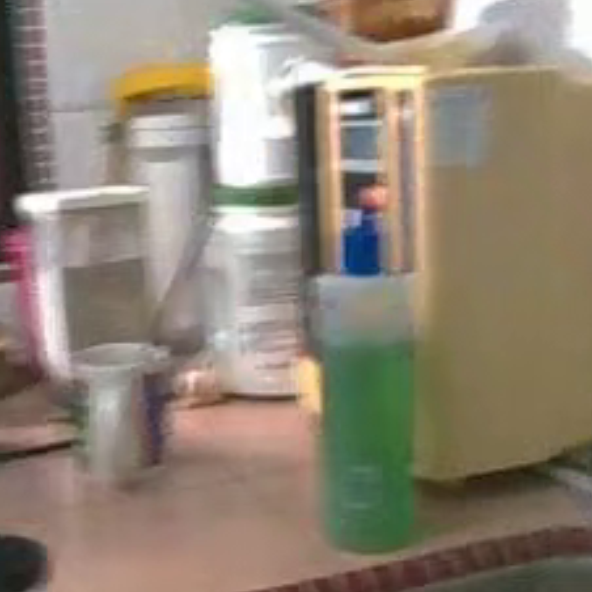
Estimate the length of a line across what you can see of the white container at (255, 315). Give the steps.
Actual size ≈ 17.7 cm
Edges: (255, 208), (255, 396)
Size in the image = 396 - 208 = 188 px
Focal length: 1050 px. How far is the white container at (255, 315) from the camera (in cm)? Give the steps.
Depth = focal length × actual size / size in the image = 1050 × 17.7 / 188 = 98.9 cm
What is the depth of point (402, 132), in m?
0.677
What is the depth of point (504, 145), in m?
0.684
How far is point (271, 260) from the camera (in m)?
0.974
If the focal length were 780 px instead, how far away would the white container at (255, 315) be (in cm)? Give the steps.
Depth = focal length × actual size / size in the image = 780 × 17.7 / 188 = 73.4 cm
